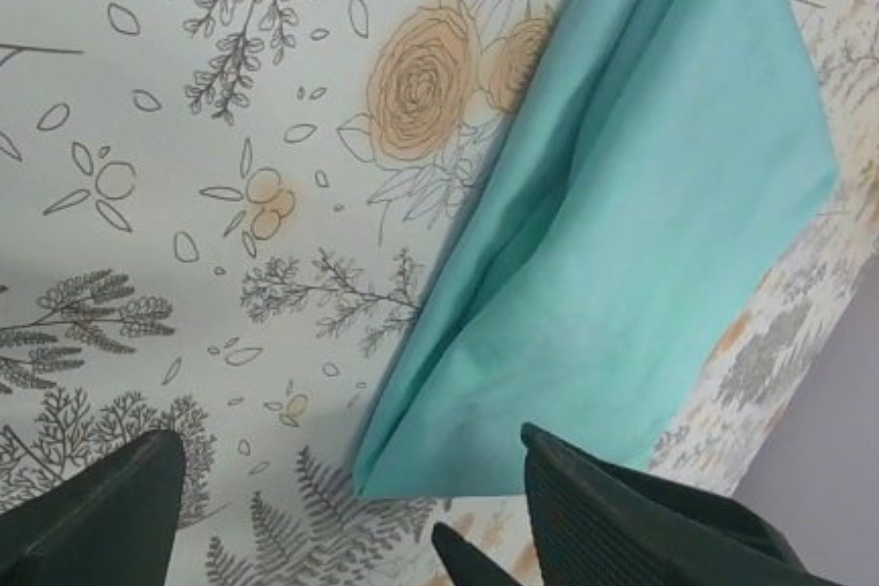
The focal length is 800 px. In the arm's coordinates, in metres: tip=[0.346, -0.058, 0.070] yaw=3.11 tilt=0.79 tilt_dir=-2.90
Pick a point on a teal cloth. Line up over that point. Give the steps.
Teal cloth: pixel (666, 161)
Where the gripper would land: (176, 322)
Gap right in the image ≈ 0.161 m
Gap up in the image ≈ -0.001 m
Image right, in the arm's axes = (cos(yaw), sin(yaw)) = (cos(3.11), sin(3.11)) = (-1.000, 0.032)
Image up, in the arm's axes = (-sin(yaw), cos(yaw)) = (-0.032, -1.000)
Move = gap right * image right + gap up * image up = 0.161 * (-1.000, 0.032) + (-0.001) * (-0.032, -1.000) = (-0.161, 0.006) m
Target = tip + move = (0.346, -0.058) + (-0.161, 0.006) = (0.185, -0.052) m
Length of the move = sqrt((-0.161)^2 + 0.006^2) = 0.161 m
Already lined up (within 0.02 m)? 0.161 >= 0.02, so no
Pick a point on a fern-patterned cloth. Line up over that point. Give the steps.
Fern-patterned cloth: pixel (106, 151)
Where the gripper would land: (176, 322)
Gap right in the image ≈ -0.008 m
Gap up in the image ≈ 0.045 m
Image right, in the arm's axes = (cos(yaw), sin(yaw)) = (cos(3.11), sin(3.11)) = (-1.000, 0.032)
Image up, in the arm's axes = (-sin(yaw), cos(yaw)) = (-0.032, -1.000)
Move = gap right * image right + gap up * image up = -0.008 * (-1.000, 0.032) + 0.045 * (-0.032, -1.000) = (0.007, -0.045) m
Target = tip + move = (0.346, -0.058) + (0.007, -0.045) = (0.353, -0.103) m
Length of the move = sqrt(0.007^2 + (-0.045)^2) = 0.046 m
Already lined up (within 0.02 m)? 0.046 >= 0.02, so no
